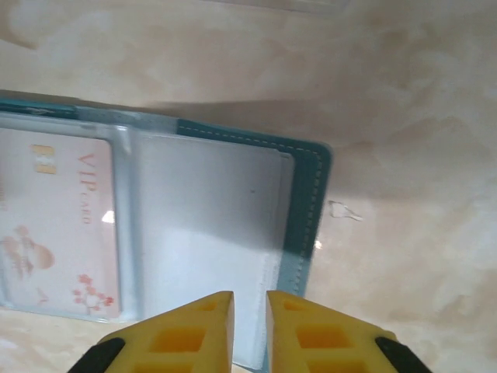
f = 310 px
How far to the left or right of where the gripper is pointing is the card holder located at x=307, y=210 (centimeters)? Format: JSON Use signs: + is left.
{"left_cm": -2.5}
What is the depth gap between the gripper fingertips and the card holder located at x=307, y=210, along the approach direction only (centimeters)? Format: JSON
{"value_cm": 4.5}
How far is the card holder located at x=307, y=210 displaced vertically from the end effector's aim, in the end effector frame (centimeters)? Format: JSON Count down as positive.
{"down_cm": -0.8}
